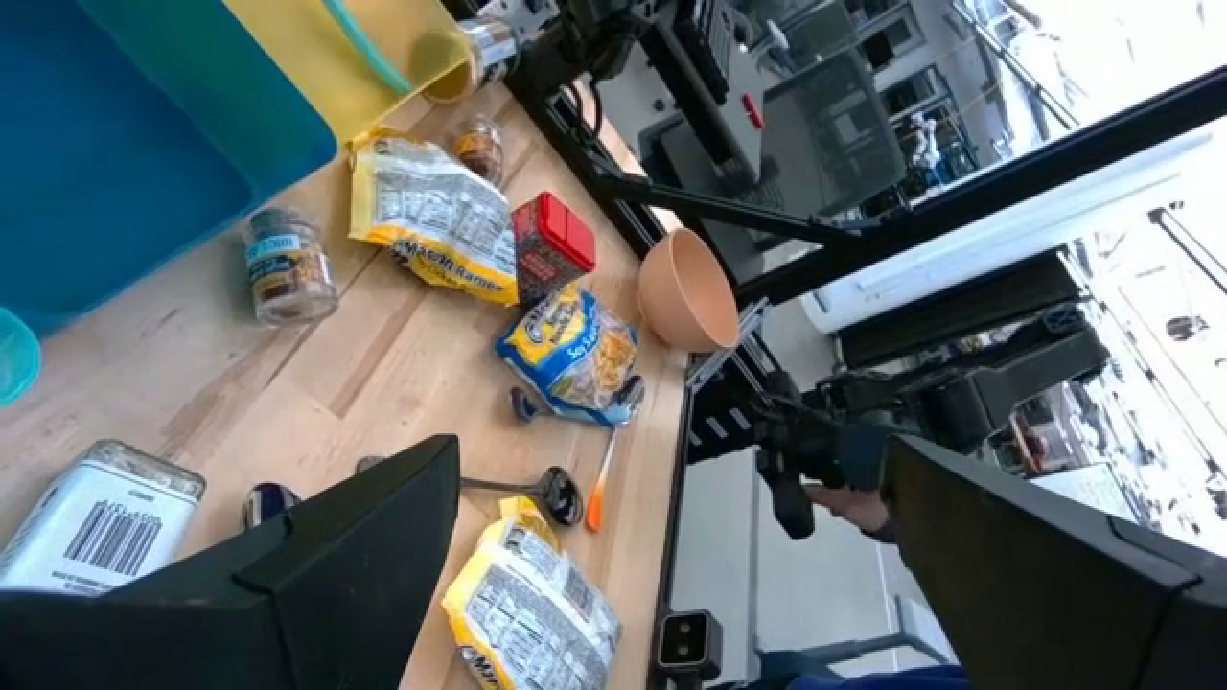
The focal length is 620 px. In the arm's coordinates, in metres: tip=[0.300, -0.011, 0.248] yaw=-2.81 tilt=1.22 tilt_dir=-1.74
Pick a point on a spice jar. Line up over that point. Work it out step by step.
Spice jar: pixel (288, 261)
Spot straight below the gripper: (108, 642)
Error right in the picture ≈ -0.005 m, after correcting for the viewing angle (in raw pixels, the point is right of the landing spot)
Error up in the picture ≈ 0.180 m
Picture right, in the arm's axes = (cos(yaw), sin(yaw)) = (cos(-2.81), sin(-2.81)) = (-0.946, -0.326)
Picture up, in the arm's axes = (-sin(yaw), cos(yaw)) = (0.326, -0.946)
Move = error right · picture right + error up · picture up = -0.005 · (-0.946, -0.326) + 0.180 · (0.326, -0.946) = (0.063, -0.169) m
Target = tip + move = (0.300, -0.011) + (0.063, -0.169) = (0.363, -0.180) m
Distance to move = √(0.063² + (-0.169)²) = 0.180 m
Already lined up (within 0.02 m)? 0.180 ≥ 0.02, so no
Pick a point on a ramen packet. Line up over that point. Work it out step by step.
Ramen packet: pixel (568, 347)
Spot straight below the gripper: (108, 642)
Error right in the picture ≈ 0.211 m
Error up in the picture ≈ 0.249 m
Picture right, in the arm's axes = (cos(yaw), sin(yaw)) = (cos(-2.81), sin(-2.81)) = (-0.946, -0.326)
Picture up, in the arm's axes = (-sin(yaw), cos(yaw)) = (0.326, -0.946)
Move = error right · picture right + error up · picture up = 0.211 · (-0.946, -0.326) + 0.249 · (0.326, -0.946) = (-0.118, -0.304) m
Target = tip + move = (0.300, -0.011) + (-0.118, -0.304) = (0.182, -0.315) m
Distance to move = √((-0.118)² + (-0.304)²) = 0.326 m
Already lined up (within 0.02 m)? 0.326 ≥ 0.02, so no
